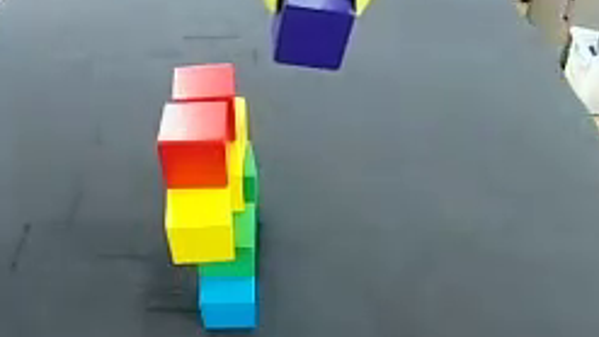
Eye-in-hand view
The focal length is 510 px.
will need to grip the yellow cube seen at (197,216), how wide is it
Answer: about 3.0 cm
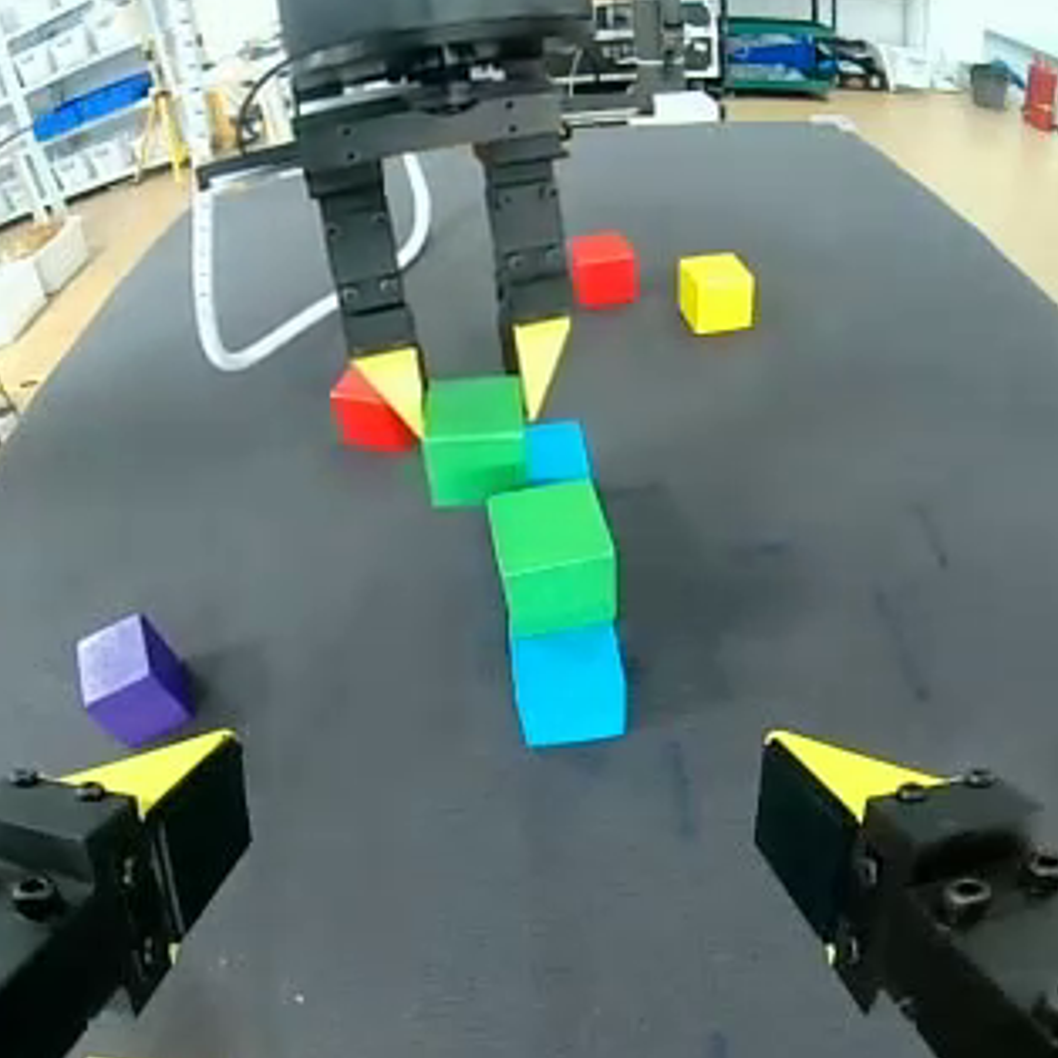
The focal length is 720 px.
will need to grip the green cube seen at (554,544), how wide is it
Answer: about 2.8 cm
